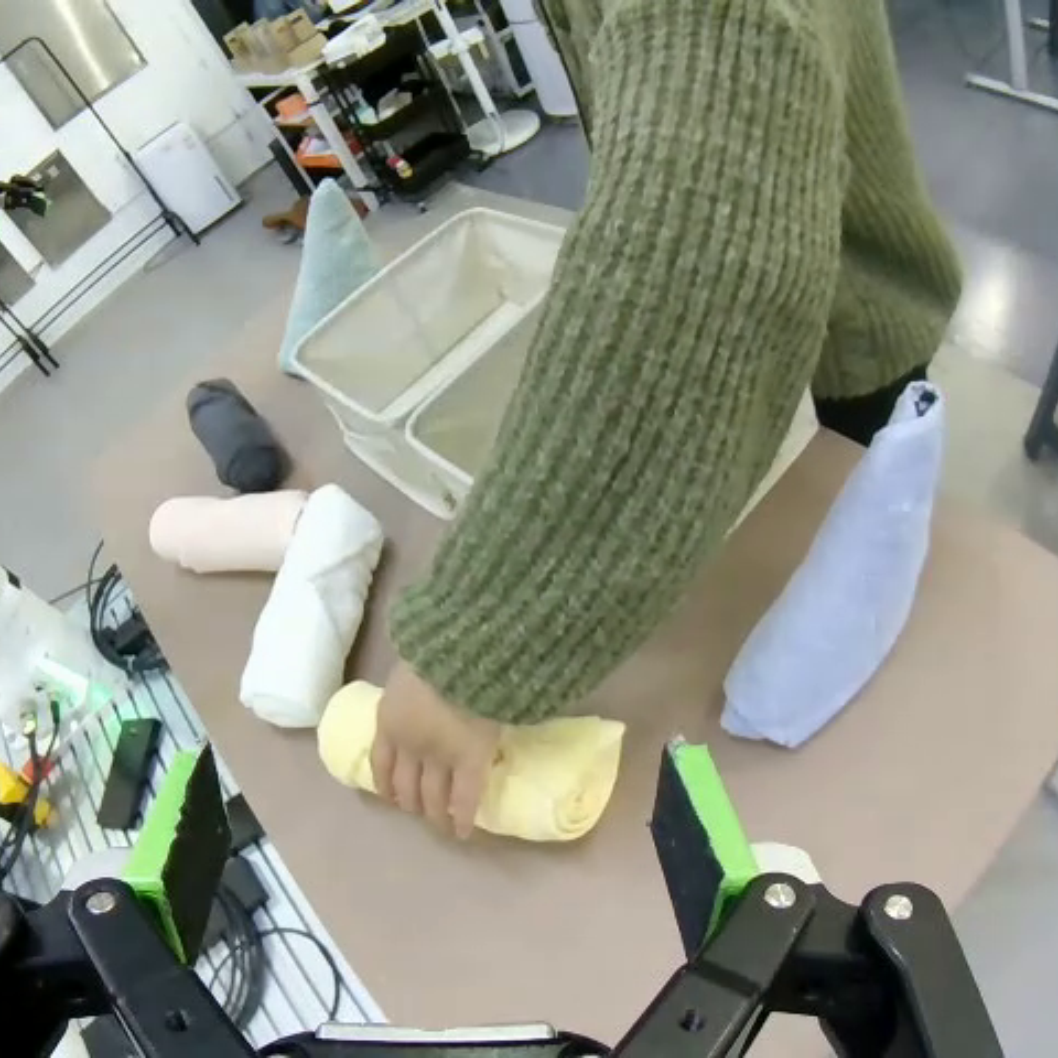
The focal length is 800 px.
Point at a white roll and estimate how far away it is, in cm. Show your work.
Location: (311, 618)
Endpoints: (278, 723), (347, 495)
Size in pixels = sqrt((347 - 278)^2 + (723 - 495)^2) = 238 px
Physical size ≈ 22.0 cm
Distance from the camera = focal length * physical size / size in pixels = 800 * 22.0 / 238 = 73.9 cm
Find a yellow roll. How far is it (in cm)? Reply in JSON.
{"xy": [556, 765], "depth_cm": 49.9}
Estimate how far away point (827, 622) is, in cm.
46.6
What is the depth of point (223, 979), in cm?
73.2
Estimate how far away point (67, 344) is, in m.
3.96
